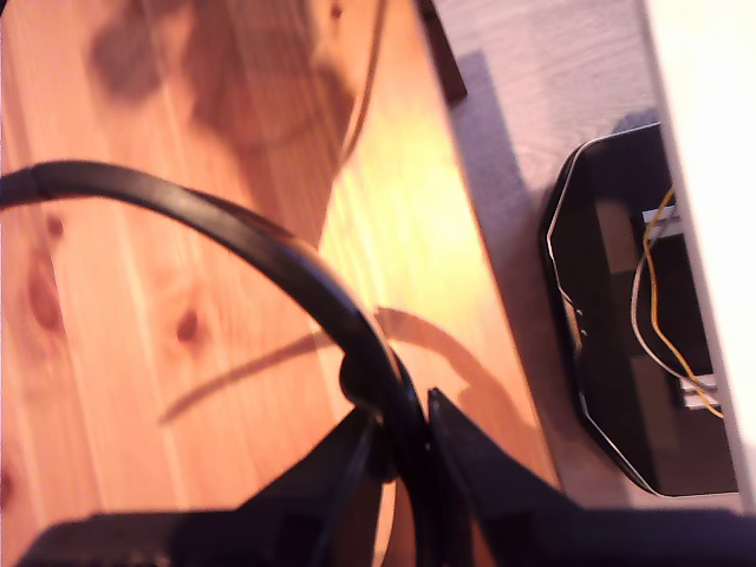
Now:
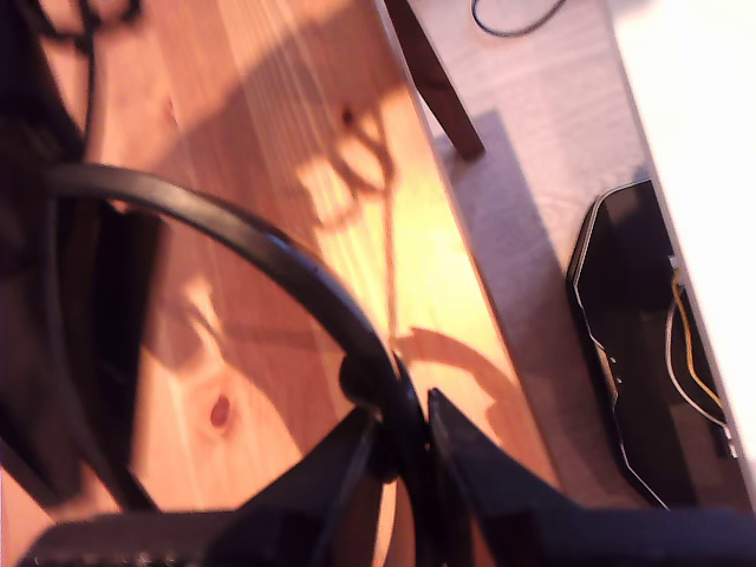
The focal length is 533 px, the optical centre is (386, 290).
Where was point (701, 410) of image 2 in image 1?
[661, 363]
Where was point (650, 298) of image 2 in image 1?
[620, 252]
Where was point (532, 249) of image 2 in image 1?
[507, 199]
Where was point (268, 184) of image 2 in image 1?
[245, 84]
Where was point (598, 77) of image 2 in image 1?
[586, 25]
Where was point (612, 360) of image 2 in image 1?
[579, 313]
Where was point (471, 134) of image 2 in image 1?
[456, 75]
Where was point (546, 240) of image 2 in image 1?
[522, 191]
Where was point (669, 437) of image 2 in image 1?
[627, 388]
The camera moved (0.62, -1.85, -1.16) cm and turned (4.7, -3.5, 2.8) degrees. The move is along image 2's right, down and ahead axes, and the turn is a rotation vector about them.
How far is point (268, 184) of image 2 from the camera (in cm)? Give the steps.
In image 1: (245, 84)
Lens distortion: small
With the camera's turn undone = (245, 84) rotated by (-4.7, 3.5, -2.8) degrees = (274, 141)
Disparity in y = 141 − 184 = -43 px
Pixels from centre = 141 − 290 = -149 px
Depth = (focal length × move down − pixels from centre × move ahead) / disparity = (533 × (-1.85) − (-149) × (-1.16)) / (-43) = (-986.05 − 172.84) / (-43) = -1158.89 / (-43) = 27.0 cm
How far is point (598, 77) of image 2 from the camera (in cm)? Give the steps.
In image 1: (586, 25)
Lens distortion: small
With the camera's turn undone = (586, 25) rotated by (-4.7, 3.5, -2.8) degrees = (604, 62)
Disparity in y = 62 − 77 = -15 px
Pixels from centre = 62 − 290 = -228 px
Depth = (focal length × move down − pixels from centre × move ahead) / disparity = (533 × (-1.85) − (-228) × (-1.16)) / (-15) = (-986.05 − 264.48) / (-15) = -1250.53 / (-15) = 83.4 cm
